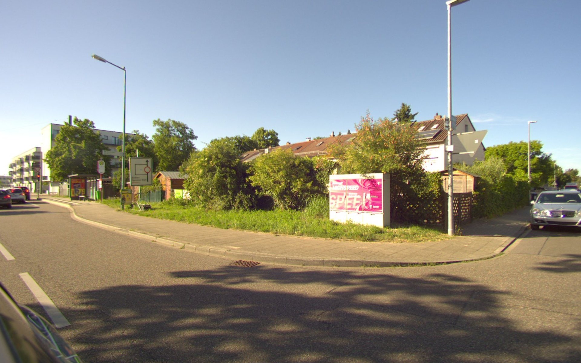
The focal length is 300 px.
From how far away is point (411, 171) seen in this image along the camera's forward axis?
9557 millimetres

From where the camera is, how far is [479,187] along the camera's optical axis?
42.0 feet

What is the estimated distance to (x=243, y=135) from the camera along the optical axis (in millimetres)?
64268

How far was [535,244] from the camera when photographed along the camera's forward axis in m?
7.94

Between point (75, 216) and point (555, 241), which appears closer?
point (555, 241)

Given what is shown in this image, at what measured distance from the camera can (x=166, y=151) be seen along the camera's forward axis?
2140 inches

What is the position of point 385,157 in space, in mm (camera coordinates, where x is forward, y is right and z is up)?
(9676, 3183, 709)

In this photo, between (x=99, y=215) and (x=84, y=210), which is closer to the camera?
(x=99, y=215)

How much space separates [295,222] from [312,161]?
12.6 feet

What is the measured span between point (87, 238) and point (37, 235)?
216 cm

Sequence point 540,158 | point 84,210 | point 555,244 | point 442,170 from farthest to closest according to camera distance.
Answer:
point 540,158 → point 84,210 → point 442,170 → point 555,244

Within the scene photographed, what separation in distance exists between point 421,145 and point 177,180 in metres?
18.3

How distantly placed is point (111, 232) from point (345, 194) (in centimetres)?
809

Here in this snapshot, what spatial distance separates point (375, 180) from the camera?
30.8ft

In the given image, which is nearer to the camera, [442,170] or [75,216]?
[442,170]

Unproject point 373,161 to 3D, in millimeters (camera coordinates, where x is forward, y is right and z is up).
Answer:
(9900, 2873, 619)

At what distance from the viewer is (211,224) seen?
11.0m

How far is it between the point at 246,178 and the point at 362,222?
7.99m

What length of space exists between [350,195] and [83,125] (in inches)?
1880

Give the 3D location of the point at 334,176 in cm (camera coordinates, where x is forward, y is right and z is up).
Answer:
(1044, 168, 13)

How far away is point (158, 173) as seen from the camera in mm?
24064

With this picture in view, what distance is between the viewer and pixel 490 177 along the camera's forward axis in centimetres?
1268

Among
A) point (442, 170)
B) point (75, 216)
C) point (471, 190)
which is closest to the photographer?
point (471, 190)
